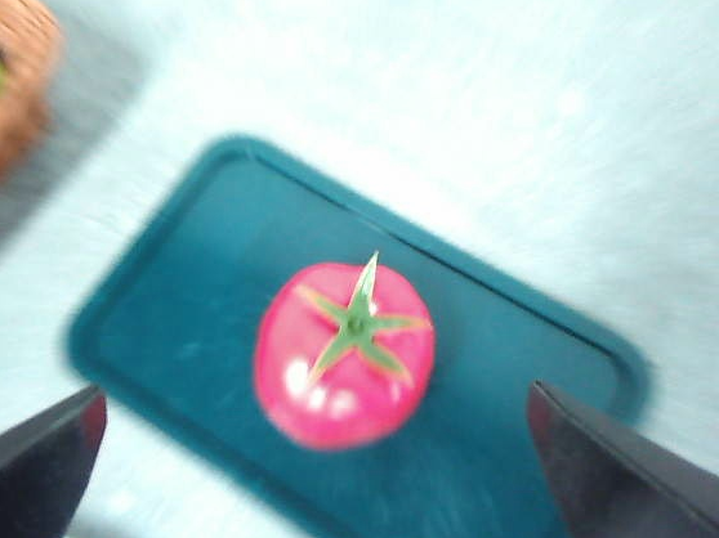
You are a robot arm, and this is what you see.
Am I, at my fingertips, closer than 0.4 metres to the tray @ (204, 290)? True or false? True
How far sideways must you move the gripper to be aligned with the tomato @ (343, 354)? 0.010 metres right
please estimate depth for the tomato @ (343, 354) 0.228 metres
